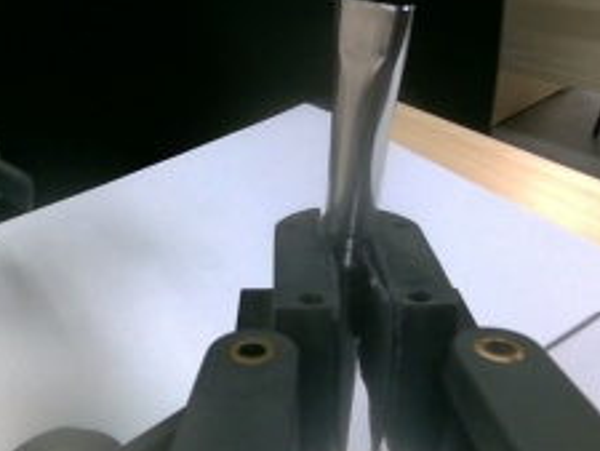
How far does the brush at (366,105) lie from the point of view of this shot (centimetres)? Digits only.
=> 8.4
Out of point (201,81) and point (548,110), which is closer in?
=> point (201,81)
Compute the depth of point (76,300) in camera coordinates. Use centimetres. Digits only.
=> 43.7
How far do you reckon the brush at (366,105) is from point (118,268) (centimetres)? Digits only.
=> 41.3
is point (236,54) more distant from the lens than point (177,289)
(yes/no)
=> Yes.
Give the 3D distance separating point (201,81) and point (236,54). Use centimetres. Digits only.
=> 9.0
